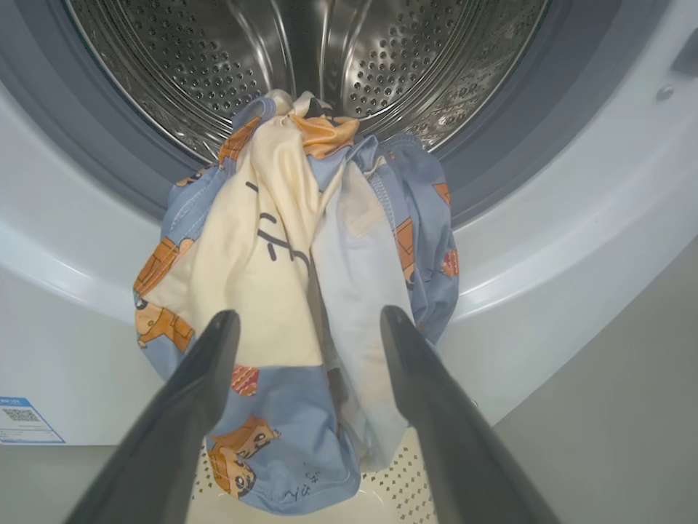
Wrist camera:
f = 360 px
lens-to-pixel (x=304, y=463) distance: 20.5 cm
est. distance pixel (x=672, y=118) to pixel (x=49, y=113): 32.6 cm
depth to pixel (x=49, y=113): 14.7 cm
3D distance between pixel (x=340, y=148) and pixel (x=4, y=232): 19.8 cm
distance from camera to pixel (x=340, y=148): 20.4 cm
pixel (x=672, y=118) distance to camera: 20.4 cm
